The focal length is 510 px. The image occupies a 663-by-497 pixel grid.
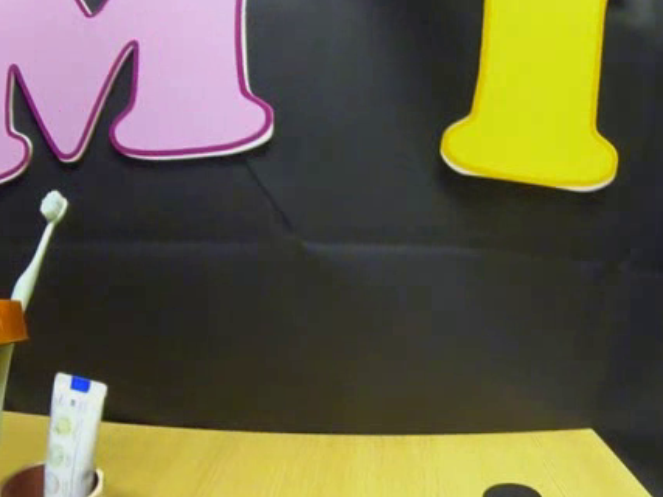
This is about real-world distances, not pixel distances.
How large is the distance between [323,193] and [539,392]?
0.329m

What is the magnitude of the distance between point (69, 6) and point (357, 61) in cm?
30.1

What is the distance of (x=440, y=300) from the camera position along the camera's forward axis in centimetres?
46.8

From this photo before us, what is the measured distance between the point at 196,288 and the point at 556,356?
0.378m

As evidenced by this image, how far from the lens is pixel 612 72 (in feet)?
1.263

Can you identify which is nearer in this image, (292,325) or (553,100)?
(553,100)

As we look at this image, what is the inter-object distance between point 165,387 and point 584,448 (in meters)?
0.481

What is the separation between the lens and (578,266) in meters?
0.442

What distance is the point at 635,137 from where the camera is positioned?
399 mm

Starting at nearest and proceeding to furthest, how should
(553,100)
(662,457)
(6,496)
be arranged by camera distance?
(6,496), (553,100), (662,457)

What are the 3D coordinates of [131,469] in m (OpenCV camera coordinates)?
(-0.214, 0.250, 0.441)

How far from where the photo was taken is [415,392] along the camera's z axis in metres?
0.501

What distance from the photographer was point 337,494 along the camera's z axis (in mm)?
402

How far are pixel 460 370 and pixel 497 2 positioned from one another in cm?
41.4

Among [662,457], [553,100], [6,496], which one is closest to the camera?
[6,496]

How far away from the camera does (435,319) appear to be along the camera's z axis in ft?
1.555

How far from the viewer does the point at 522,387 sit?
487mm

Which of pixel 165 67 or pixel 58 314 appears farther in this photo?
pixel 58 314

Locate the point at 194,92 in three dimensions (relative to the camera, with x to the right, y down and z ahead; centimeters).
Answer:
(-12.3, -16.5, 42.4)

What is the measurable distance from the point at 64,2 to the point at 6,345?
0.395m

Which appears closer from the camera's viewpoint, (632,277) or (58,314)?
(632,277)

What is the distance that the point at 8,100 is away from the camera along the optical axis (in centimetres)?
41.5

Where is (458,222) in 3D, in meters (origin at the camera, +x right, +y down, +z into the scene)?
(0.115, -0.029, 0.446)
